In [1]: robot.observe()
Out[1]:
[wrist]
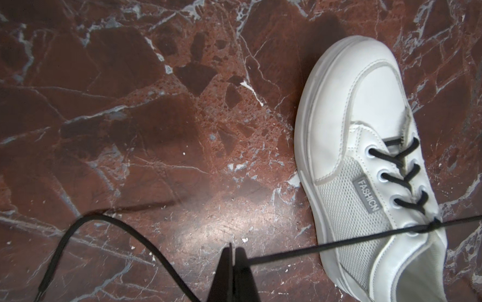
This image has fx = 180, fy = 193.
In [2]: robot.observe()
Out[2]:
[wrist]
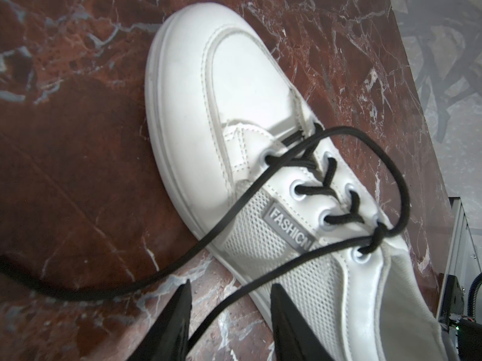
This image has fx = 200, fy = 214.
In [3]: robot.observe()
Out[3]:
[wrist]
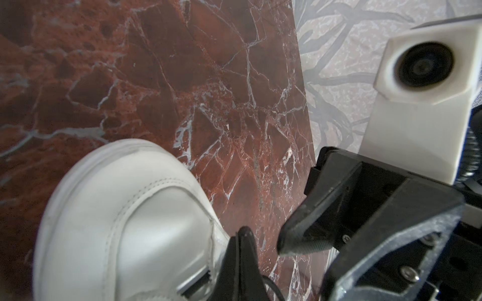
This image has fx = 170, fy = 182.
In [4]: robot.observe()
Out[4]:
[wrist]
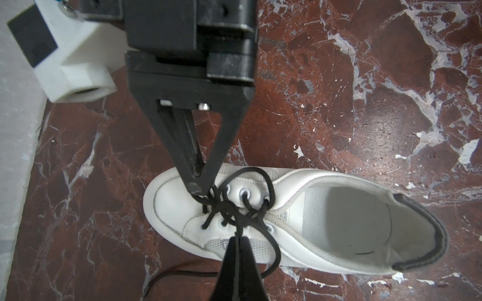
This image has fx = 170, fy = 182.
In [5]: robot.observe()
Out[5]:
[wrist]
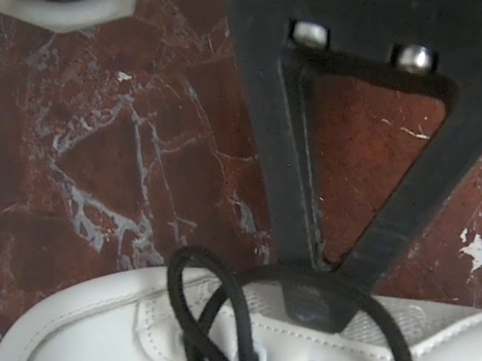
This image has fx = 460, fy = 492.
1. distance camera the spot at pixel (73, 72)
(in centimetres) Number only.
23
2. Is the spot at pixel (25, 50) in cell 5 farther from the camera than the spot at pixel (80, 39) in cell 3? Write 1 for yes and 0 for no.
1
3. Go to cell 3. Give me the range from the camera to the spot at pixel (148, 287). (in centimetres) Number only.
8
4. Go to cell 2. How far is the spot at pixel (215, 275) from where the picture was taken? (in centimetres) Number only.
13
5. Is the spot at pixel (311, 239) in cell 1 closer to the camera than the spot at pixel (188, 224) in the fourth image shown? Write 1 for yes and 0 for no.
0
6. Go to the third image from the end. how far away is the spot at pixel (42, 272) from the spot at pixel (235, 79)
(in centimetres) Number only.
21
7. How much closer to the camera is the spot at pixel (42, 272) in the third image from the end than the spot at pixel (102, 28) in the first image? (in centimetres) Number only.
6
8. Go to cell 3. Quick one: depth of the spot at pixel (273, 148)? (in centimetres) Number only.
29
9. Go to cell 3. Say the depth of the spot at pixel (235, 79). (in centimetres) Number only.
22
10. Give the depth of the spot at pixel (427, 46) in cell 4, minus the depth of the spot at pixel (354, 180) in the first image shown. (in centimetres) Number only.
4
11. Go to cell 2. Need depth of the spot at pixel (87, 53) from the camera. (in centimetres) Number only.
10
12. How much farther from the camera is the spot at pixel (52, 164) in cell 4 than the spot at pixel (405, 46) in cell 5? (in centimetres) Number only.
17
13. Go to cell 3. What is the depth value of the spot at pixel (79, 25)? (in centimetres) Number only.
10
